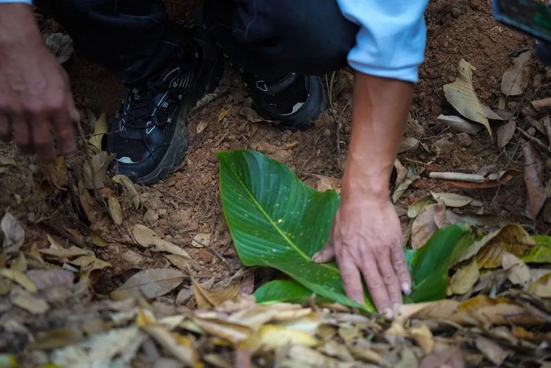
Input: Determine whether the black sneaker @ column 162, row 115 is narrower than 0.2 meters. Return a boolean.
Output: true
